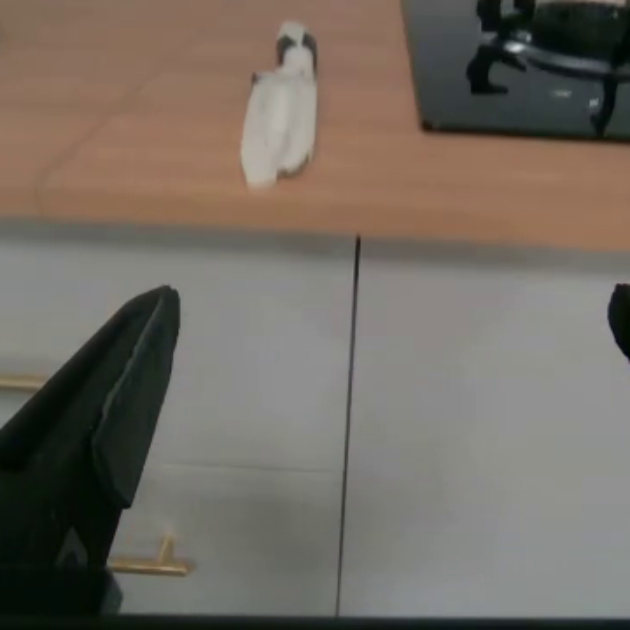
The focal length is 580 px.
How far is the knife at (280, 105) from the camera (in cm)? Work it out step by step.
Real size: about 3.8 cm
Edges: (248, 101), (316, 111)
Apparent size = sqrt((316 - 248)^2 + (111 - 101)^2) = 69 px
Distance = focal length * real size / apparent size = 580 * 3.8 / 69 = 31.9 cm
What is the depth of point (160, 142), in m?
0.318
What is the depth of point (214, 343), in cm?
36.6
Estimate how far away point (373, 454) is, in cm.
45.2
